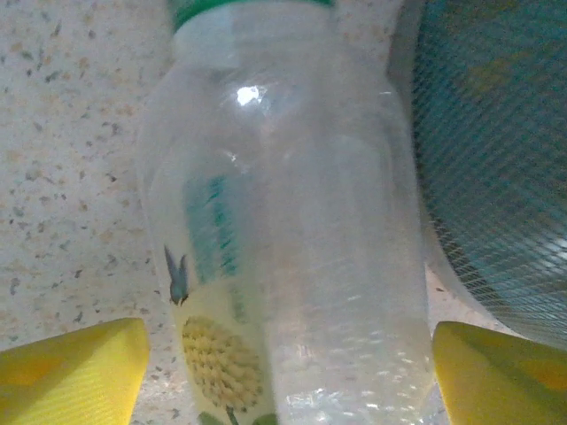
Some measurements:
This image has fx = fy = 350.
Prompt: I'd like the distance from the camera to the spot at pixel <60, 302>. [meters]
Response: The spot at pixel <60, 302> sits about 0.108 m away.

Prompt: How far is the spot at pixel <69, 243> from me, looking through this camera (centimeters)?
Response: Roughly 10.7 cm from the viewpoint.

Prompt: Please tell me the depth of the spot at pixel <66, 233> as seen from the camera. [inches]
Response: Looks like 4.2 in.

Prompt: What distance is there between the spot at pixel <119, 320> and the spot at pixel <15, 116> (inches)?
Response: About 2.7 in, straight-line.

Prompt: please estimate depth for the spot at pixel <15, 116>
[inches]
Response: It's roughly 4.0 in from the lens.

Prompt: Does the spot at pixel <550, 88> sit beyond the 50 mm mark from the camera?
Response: Yes

